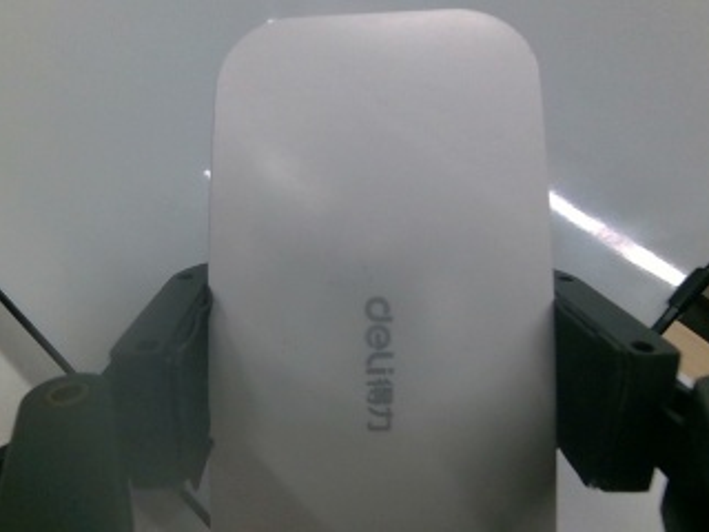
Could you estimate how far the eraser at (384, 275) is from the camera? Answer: Approximately 82 mm
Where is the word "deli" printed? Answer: On the pale rounded object
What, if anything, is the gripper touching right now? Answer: It is gripping a whitish, flat-faced object with rounded corners.
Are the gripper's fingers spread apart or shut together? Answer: Spread apart, not fully closed
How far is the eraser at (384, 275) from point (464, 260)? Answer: Approximately 14 mm
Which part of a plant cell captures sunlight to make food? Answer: The chloroplast
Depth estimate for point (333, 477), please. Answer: Approximately 81 mm
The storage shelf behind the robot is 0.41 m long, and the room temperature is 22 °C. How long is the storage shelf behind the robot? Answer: The storage shelf is 0.41 m long.
